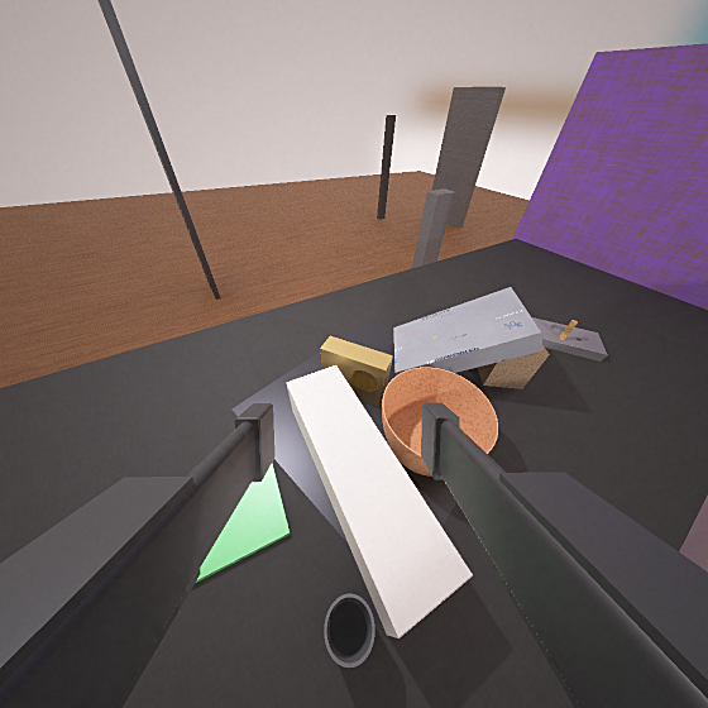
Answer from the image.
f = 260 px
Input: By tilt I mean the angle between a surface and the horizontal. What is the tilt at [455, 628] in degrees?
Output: 0
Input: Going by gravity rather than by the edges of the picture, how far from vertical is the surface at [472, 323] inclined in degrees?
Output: 59
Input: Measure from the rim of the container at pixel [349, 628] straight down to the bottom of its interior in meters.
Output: 0.049
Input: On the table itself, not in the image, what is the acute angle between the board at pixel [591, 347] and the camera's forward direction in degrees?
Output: 70
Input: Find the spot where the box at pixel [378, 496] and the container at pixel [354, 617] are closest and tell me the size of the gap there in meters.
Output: 0.008
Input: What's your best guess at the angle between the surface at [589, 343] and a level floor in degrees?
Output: 1
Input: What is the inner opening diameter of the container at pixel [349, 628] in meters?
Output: 0.032
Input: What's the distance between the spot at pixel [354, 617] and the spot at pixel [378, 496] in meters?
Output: 0.100
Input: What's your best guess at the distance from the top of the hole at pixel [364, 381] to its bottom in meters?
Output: 0.025
